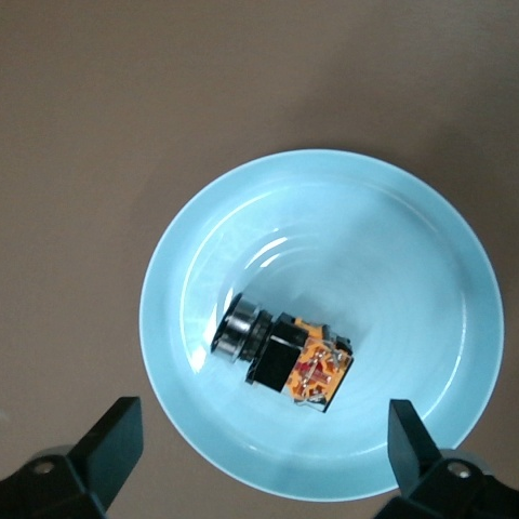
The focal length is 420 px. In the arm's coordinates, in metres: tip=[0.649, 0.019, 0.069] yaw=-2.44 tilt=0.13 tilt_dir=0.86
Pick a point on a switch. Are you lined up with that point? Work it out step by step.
Switch: pixel (282, 357)
Spot straight below the gripper: (280, 382)
Offset right in the picture ≈ 0.002 m
Offset up in the picture ≈ 0.013 m
Picture right, in the arm's axes = (cos(yaw), sin(yaw)) = (cos(-2.44), sin(-2.44)) = (-0.764, -0.645)
Picture up, in the arm's axes = (-sin(yaw), cos(yaw)) = (0.645, -0.764)
Move = offset right × picture right + offset up × picture up = 0.002 × (-0.764, -0.645) + 0.013 × (0.645, -0.764) = (0.007, -0.011) m
New position = tip + move = (0.649, 0.019) + (0.007, -0.011) = (0.656, 0.008) m
Distance to move = √(0.007² + (-0.011)²) = 0.013 m
Lined up (within 0.02 m)? 0.013 < 0.02, so yes
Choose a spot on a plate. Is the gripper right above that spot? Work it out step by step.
Plate: pixel (429, 248)
Spot straight below the gripper: (280, 382)
Offset right in the picture ≈ 0.074 m
Offset up in the picture ≈ 0.063 m
Picture right, in the arm's axes = (cos(yaw), sin(yaw)) = (cos(-2.44), sin(-2.44)) = (-0.764, -0.645)
Picture up, in the arm's axes = (-sin(yaw), cos(yaw)) = (0.645, -0.764)
Move = offset right × picture right + offset up × picture up = 0.074 × (-0.764, -0.645) + 0.063 × (0.645, -0.764) = (-0.016, -0.096) m
New position = tip + move = (0.649, 0.019) + (-0.016, -0.096) = (0.633, -0.077) m
Distance to move = √((-0.016)² + (-0.096)²) = 0.097 m
Lined up (within 0.02 m)? 0.097 ≥ 0.02, so no
